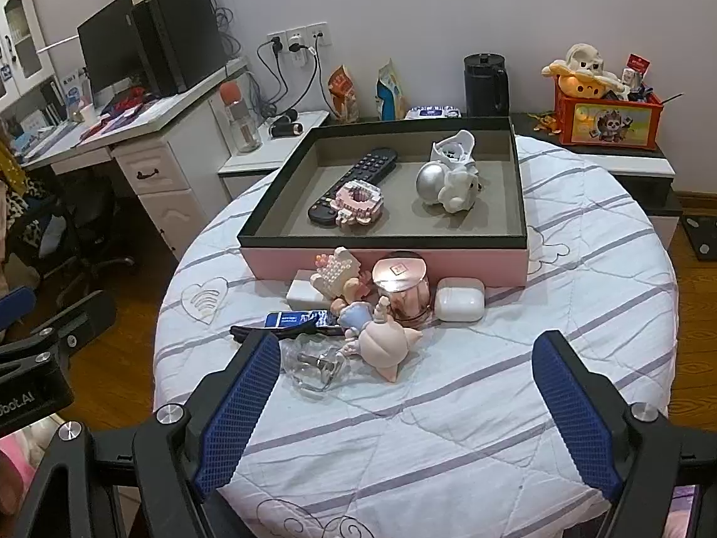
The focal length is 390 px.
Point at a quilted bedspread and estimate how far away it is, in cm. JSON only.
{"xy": [444, 479], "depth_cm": 22.2}
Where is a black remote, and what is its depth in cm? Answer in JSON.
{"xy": [378, 163], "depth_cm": 49.9}
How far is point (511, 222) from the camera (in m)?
0.399
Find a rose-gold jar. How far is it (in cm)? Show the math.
Position in the image: (398, 276)
Edges: (389, 255), (425, 316)
Size in pixels = √((425 − 389)² + (316 − 255)²) = 71 px
Real size ≈ 6.2 cm
Depth = focal length × real size / size in pixels = 390 × 6.2 / 71 = 34.1 cm
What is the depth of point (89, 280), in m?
1.492
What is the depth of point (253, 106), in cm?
139.3
